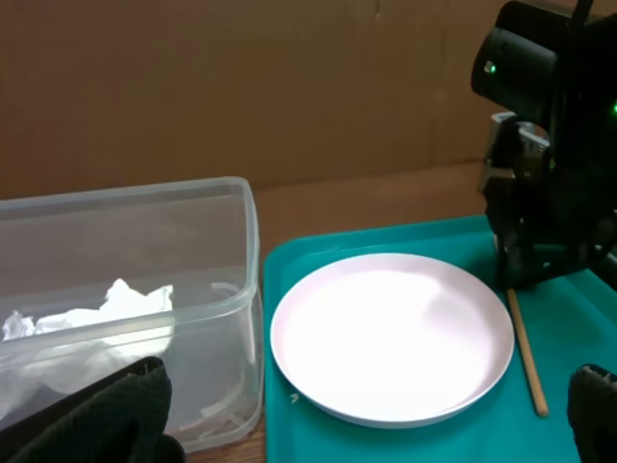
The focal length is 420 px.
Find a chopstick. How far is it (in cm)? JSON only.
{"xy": [534, 381], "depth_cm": 29.6}
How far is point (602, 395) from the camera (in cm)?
8.3
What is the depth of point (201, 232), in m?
0.374
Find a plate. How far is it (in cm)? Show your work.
Location: (391, 328)
Edges: (270, 340), (513, 340)
Apparent span = 513 − 270 = 243 px
Real span ≈ 18.1 cm
Distance = focal length × real span ÷ apparent span = 420 × 18.1 ÷ 243 = 31.3 cm
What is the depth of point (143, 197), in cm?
34.6
